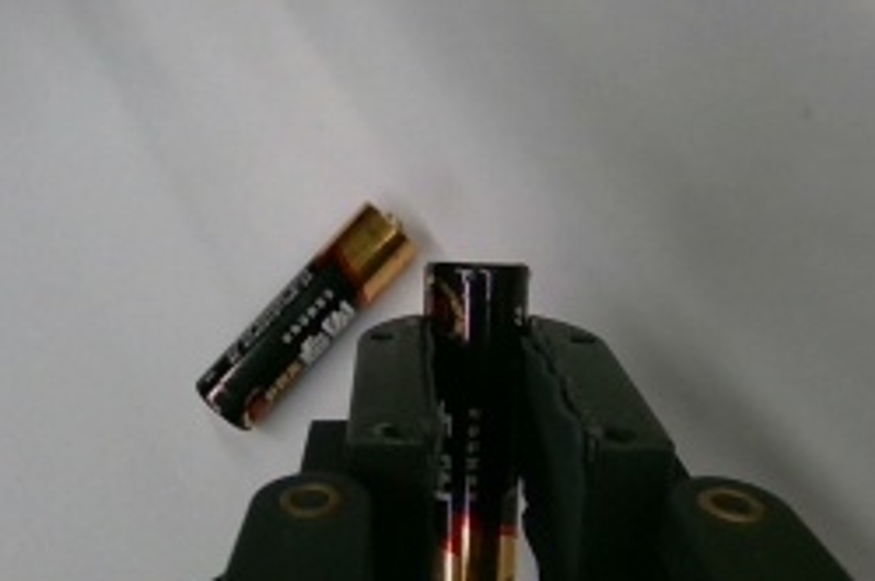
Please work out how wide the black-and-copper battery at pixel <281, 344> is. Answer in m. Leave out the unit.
0.013
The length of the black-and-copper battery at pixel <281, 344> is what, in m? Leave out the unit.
0.049
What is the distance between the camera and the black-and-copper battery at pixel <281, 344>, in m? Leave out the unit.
0.142
